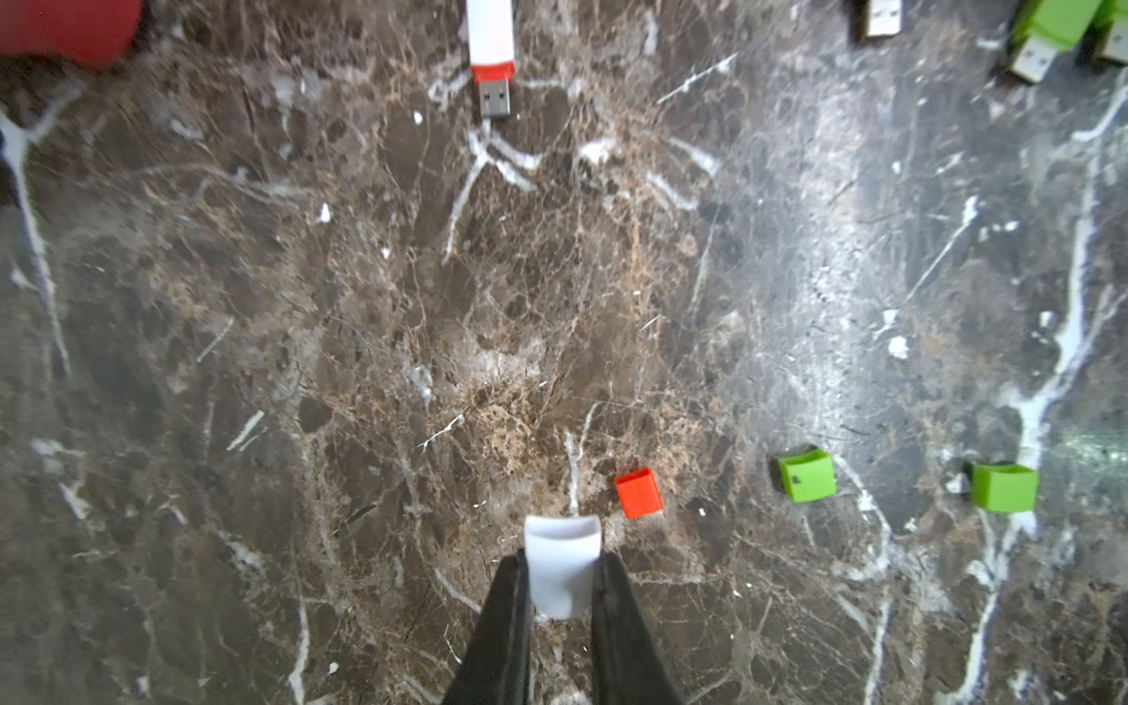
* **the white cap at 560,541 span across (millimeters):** 15
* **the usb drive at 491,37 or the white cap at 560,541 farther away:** usb drive
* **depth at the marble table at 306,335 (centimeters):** 18.2
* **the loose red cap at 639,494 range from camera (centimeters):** 17.2
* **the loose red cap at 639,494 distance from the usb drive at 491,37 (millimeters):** 186
